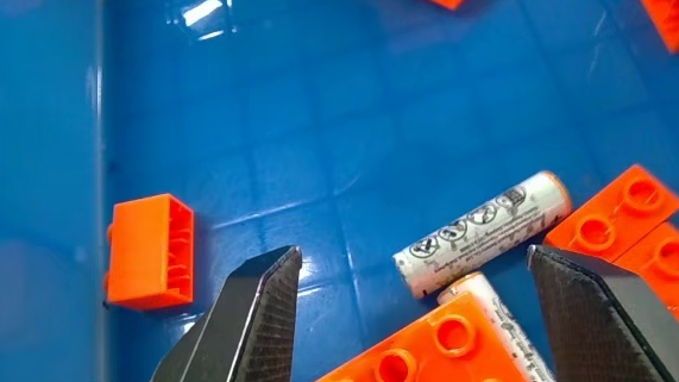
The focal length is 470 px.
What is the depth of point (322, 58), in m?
0.18
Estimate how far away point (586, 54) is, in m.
0.16
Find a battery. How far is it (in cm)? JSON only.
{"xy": [532, 206], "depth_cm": 13.1}
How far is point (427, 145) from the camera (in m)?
0.16
